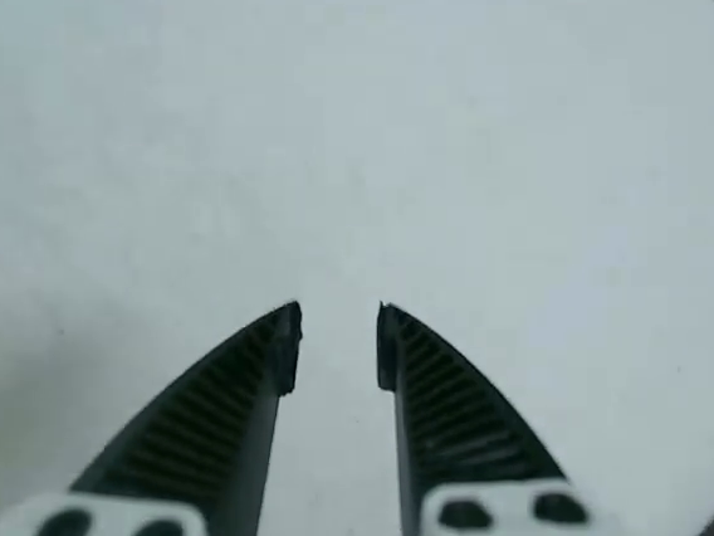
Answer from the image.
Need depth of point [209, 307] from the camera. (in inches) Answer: Approx. 9.0 in
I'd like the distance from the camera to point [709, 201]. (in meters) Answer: Approx. 0.299 m
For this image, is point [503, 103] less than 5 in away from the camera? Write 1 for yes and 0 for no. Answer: 0
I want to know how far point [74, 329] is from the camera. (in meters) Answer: Approx. 0.215 m
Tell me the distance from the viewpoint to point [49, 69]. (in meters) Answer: Approx. 0.227 m
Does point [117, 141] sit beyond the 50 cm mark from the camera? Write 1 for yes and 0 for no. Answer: 0
